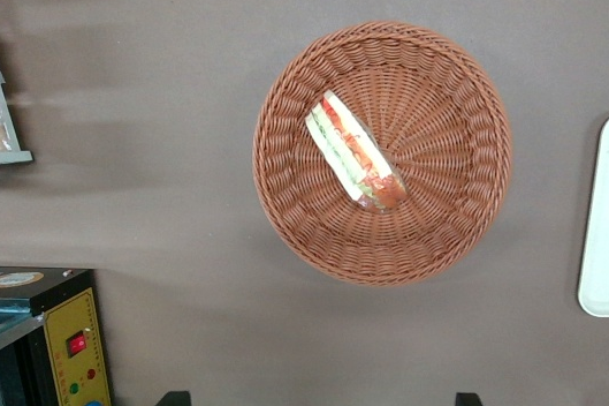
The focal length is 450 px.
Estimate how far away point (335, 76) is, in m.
0.521
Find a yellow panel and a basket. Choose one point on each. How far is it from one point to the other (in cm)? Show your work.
Yellow panel: pixel (75, 367), depth: about 58.3 cm
Basket: pixel (449, 226), depth: about 55.3 cm
Difference in the image plane: about 51.8 cm
Depth difference = 58.3 - 55.3 = 3.0 cm
Straight-line distance = sqrt(difference in the image plane^2 + depth difference^2) = sqrt(51.8^2 + 3.0^2) = 51.9 cm
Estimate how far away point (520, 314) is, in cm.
60.7
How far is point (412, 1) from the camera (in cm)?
51.0
